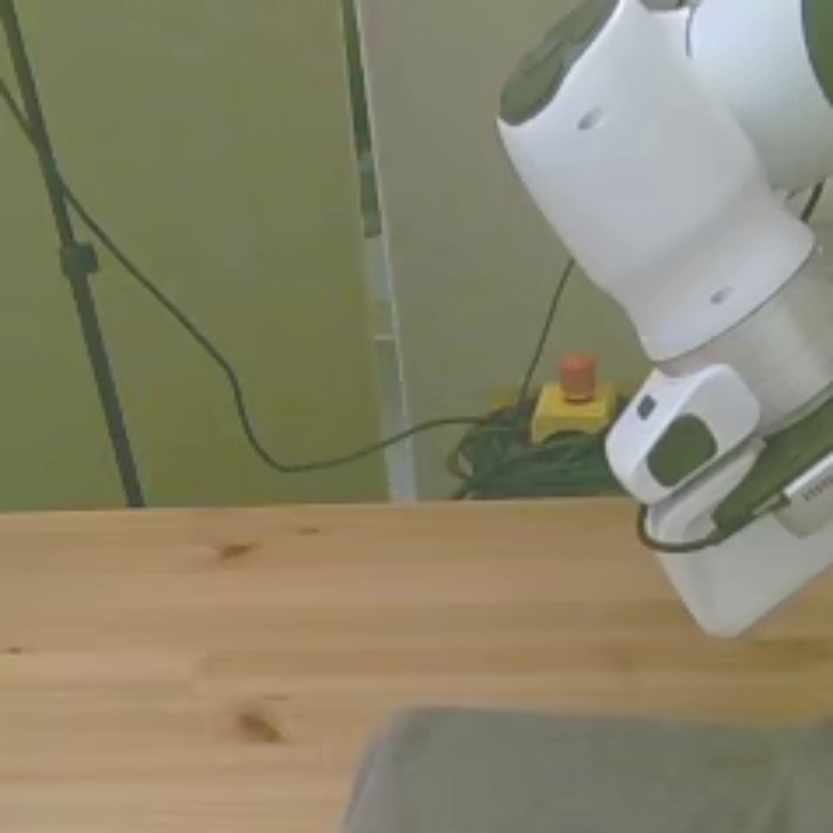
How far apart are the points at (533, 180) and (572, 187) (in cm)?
2.1
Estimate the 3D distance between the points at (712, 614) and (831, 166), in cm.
20.4
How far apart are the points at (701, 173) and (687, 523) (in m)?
0.151
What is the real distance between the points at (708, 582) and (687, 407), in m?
0.087
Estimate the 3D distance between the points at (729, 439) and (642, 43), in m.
0.162
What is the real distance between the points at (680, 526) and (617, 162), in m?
0.160
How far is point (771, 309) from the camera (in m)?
0.565
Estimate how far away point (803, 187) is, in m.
0.619
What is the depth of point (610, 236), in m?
0.557
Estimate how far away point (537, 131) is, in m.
0.547
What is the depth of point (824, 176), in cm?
61.1
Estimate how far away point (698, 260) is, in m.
0.558
